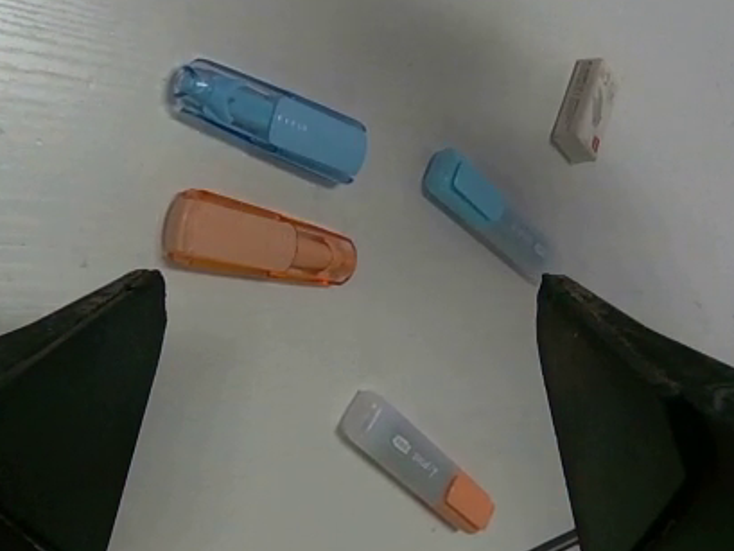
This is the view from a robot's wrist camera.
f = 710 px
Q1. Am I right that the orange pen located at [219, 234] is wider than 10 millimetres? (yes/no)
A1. Yes.

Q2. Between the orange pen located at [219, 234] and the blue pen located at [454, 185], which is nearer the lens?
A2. The orange pen, I think.

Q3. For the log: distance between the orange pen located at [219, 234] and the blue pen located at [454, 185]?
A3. About 12.5 centimetres.

